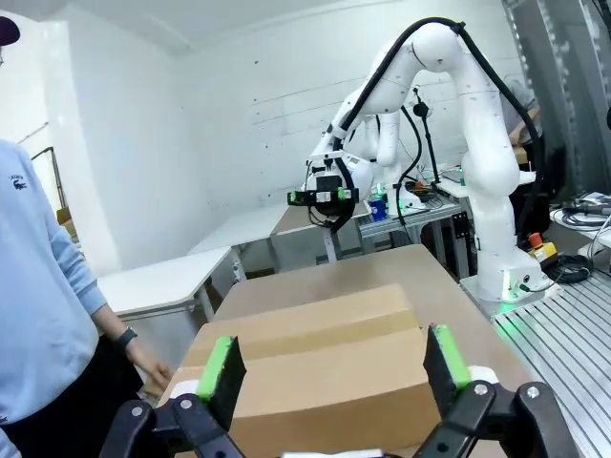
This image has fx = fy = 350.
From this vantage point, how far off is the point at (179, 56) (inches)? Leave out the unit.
120.2
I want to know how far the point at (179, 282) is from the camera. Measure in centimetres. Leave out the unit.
125.1
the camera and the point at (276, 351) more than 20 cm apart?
yes
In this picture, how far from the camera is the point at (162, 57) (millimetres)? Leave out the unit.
2857
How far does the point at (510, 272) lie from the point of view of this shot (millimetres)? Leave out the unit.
755
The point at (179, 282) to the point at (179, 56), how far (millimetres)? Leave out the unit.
2805
